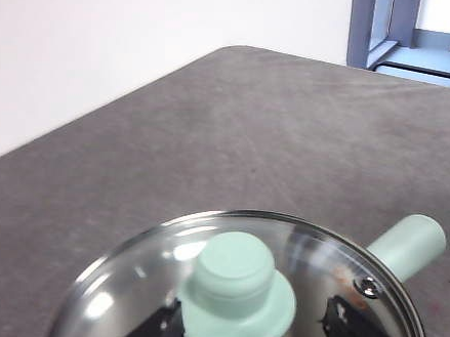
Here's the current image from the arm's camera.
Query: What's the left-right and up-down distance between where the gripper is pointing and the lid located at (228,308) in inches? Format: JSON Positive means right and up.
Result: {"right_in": -0.4, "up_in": -1.1}
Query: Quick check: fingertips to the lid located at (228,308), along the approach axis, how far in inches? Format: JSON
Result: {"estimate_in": 1.4}
